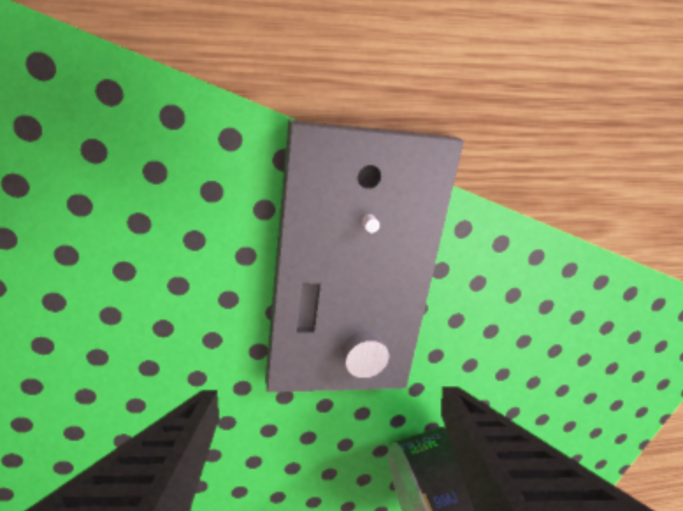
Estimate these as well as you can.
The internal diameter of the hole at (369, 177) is 1.0cm.
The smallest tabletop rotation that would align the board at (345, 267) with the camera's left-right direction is 82 deg.
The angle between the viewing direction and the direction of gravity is 28 deg.
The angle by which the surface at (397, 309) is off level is 0 deg.
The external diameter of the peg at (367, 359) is 2.0cm.
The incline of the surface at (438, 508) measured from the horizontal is 68 deg.
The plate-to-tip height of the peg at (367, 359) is 0.8cm.
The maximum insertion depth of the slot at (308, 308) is 0.5cm.
